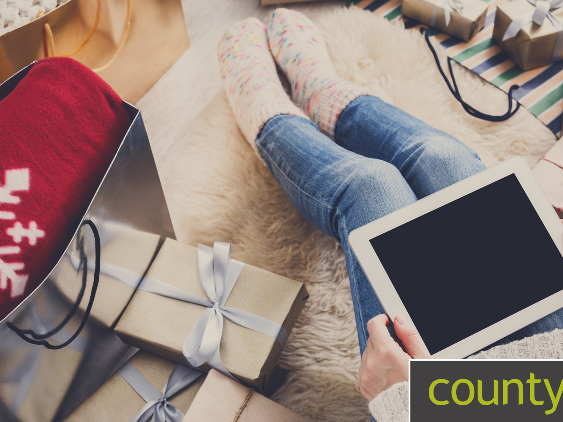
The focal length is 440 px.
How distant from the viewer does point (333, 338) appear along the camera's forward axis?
2.72 feet

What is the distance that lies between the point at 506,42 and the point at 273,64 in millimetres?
549

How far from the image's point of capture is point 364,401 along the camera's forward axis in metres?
0.78

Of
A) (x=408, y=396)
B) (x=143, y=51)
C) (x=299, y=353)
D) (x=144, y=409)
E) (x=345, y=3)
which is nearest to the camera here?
(x=408, y=396)

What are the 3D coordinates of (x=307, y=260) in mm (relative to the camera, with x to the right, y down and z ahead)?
(54, 100, 905)

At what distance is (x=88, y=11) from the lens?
81 centimetres

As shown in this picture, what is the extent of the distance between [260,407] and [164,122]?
2.35ft

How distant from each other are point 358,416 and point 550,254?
43 centimetres

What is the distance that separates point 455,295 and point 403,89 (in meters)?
0.61

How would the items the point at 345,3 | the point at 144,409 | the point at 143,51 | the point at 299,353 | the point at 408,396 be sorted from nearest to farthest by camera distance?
the point at 408,396, the point at 144,409, the point at 299,353, the point at 143,51, the point at 345,3

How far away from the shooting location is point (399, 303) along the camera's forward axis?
21.8 inches

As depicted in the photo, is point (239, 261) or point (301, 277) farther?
point (301, 277)

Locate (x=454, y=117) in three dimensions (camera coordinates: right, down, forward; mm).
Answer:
(397, -215, 996)

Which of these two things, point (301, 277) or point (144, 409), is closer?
point (144, 409)

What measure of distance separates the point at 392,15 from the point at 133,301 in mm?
945

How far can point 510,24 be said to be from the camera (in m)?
0.96

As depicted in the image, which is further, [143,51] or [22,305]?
[143,51]

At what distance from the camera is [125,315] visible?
2.38 feet

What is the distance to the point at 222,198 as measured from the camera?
3.20 feet

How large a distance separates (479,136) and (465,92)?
122 mm

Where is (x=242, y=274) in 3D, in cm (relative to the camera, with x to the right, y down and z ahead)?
(-6, 10, 73)

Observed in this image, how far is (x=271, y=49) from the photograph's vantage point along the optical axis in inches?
42.4

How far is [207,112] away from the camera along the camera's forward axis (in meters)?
1.09
